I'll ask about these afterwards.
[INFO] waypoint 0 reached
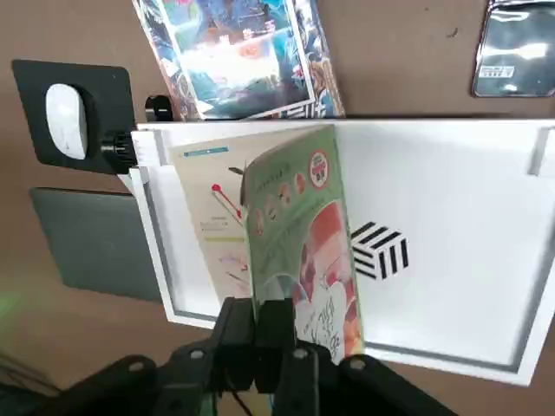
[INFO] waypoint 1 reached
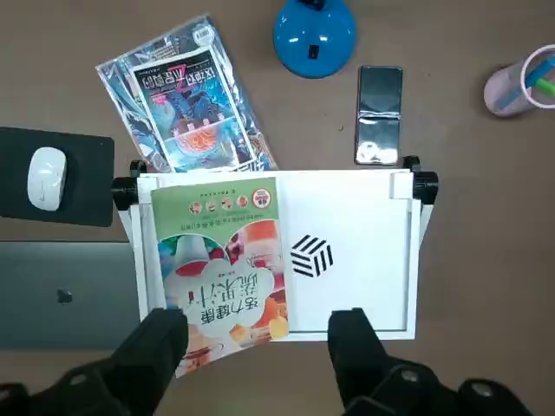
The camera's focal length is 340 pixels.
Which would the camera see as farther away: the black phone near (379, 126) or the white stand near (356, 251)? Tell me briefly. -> The black phone, by depth.
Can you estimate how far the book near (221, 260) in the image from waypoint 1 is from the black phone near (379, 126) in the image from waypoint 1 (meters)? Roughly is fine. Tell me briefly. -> 0.36 meters or so.
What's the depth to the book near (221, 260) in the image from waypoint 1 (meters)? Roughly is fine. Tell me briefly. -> Looks like 0.45 meters.
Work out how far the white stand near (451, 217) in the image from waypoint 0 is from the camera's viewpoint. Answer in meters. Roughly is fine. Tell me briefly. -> It's 0.30 meters away.
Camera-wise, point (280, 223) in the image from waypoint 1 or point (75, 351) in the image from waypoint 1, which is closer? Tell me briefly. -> Point (280, 223) in the image from waypoint 1 is closer to the camera.
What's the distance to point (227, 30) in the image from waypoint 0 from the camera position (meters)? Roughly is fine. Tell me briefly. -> 0.38 meters, roughly.
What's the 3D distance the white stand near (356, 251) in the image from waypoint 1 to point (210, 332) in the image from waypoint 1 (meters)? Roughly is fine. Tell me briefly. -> 0.24 meters or so.
